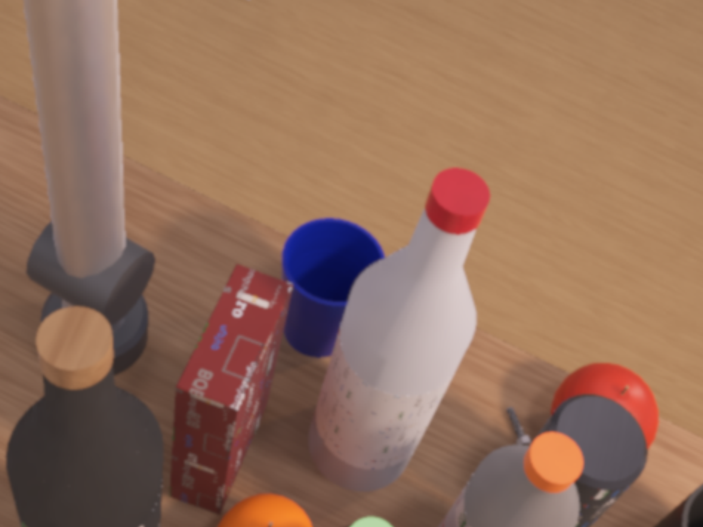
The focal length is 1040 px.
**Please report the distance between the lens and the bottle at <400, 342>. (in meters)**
Roughly 0.580 m.

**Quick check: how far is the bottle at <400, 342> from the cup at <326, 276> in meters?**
Roughly 0.223 m.

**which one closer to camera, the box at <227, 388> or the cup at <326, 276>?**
The box.

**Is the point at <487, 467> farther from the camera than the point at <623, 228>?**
No.

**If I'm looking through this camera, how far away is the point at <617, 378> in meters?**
Roughly 0.743 m.

